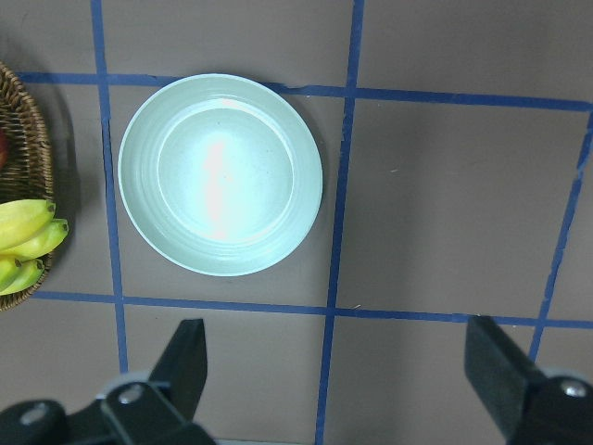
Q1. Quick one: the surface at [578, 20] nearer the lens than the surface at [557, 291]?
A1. yep

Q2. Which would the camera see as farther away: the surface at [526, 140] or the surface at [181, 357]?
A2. surface at [526, 140]

